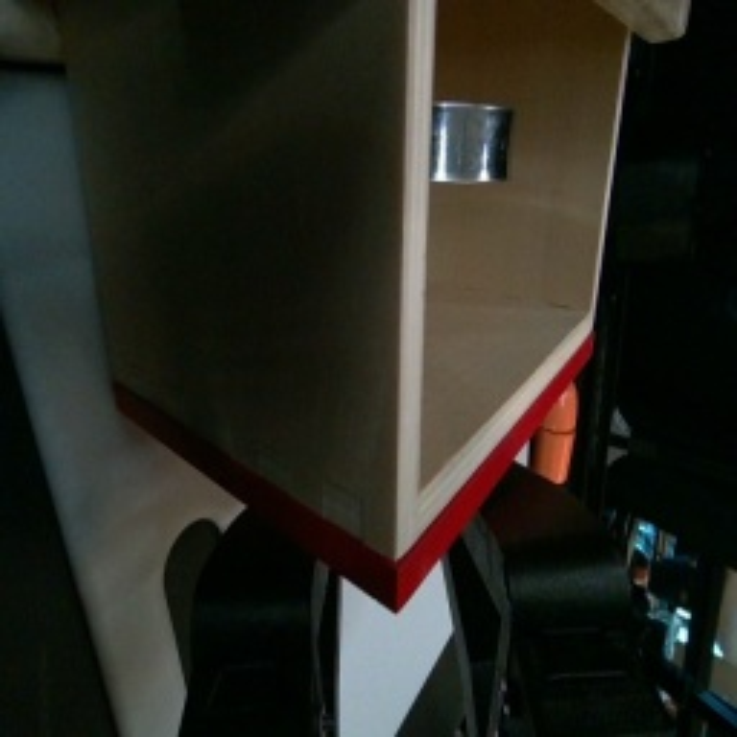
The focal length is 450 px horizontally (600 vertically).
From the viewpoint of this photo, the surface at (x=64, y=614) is 115mm away.
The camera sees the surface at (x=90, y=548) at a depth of 114mm.
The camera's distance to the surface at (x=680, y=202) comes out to 418mm.
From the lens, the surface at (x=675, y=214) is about 423mm away.
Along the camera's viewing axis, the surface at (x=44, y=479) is 106mm out.
